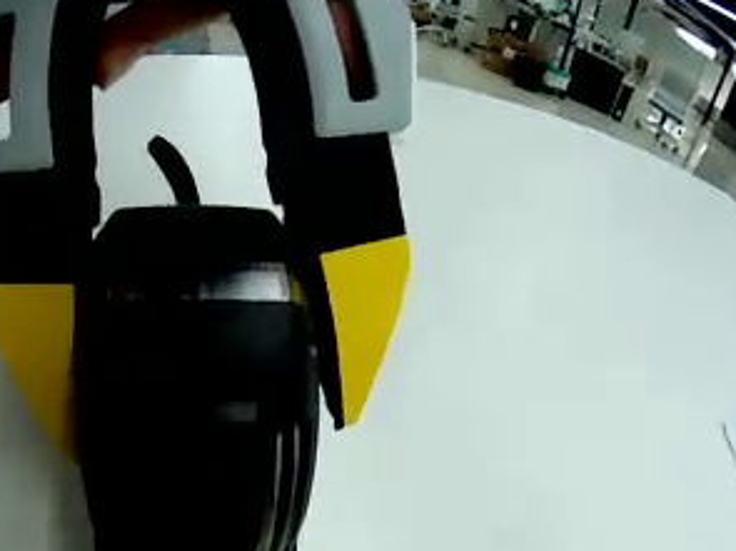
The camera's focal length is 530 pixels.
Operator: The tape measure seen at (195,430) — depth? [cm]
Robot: 7.8 cm
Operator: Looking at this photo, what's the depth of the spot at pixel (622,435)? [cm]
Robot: 21.3 cm
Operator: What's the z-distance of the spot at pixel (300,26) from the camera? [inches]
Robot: 3.8 in
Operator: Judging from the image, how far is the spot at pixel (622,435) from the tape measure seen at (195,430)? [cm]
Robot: 20.1 cm
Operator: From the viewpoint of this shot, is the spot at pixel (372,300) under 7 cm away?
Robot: no
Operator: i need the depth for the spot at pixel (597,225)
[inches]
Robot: 14.9 in
